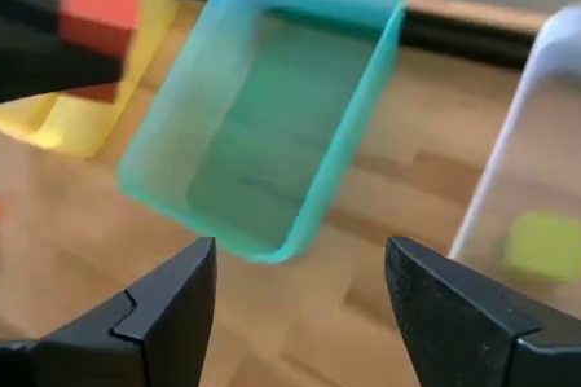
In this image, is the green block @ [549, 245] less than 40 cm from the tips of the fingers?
yes
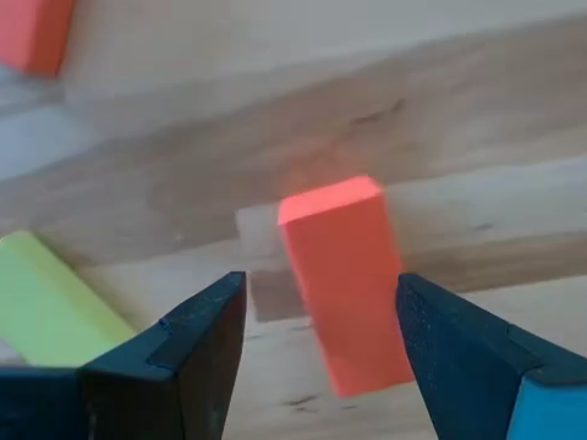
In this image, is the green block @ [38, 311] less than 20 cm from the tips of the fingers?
yes
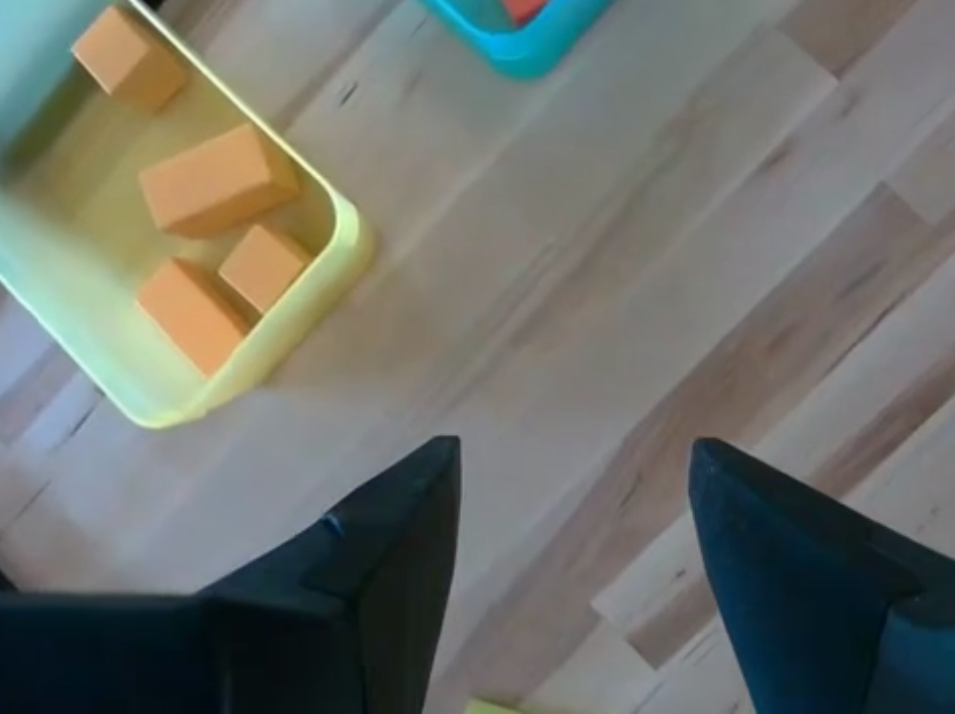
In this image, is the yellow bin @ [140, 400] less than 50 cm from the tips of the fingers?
yes
